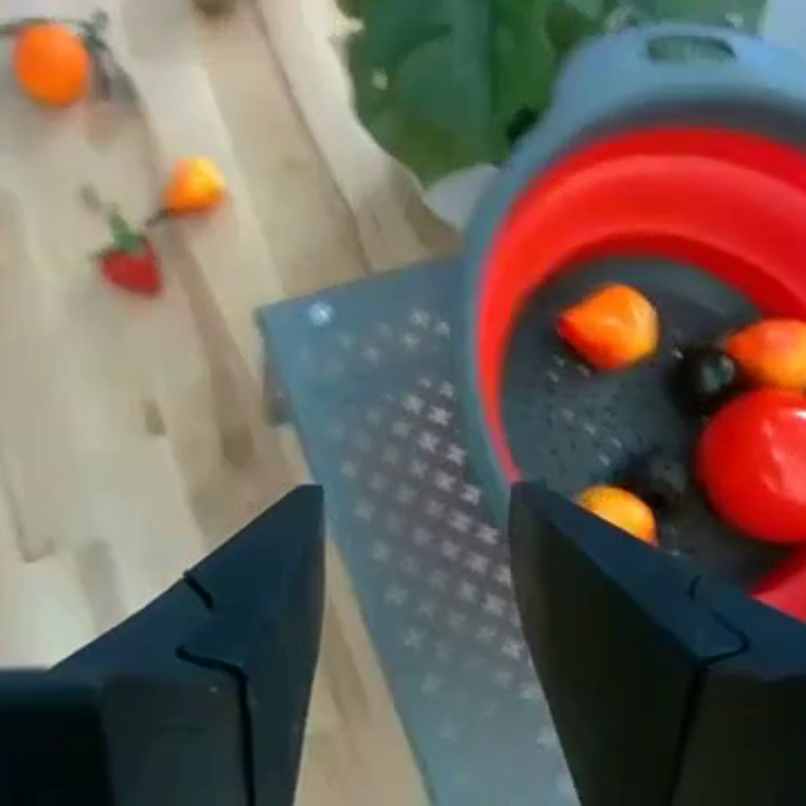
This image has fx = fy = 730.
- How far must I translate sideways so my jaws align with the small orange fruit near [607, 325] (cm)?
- Right by 7.9 centimetres
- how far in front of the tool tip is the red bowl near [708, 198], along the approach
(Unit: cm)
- Roughly 18.4 centimetres
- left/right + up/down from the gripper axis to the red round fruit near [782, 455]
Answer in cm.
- Right by 13.1 centimetres / down by 4.8 centimetres
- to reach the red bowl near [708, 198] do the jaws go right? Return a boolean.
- True
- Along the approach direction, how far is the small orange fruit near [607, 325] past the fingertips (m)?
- Roughly 0.165 metres
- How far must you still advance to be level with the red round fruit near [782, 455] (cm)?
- Roughly 12.7 centimetres
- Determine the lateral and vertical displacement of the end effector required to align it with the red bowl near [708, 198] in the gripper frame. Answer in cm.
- Right by 11.8 centimetres / up by 3.1 centimetres
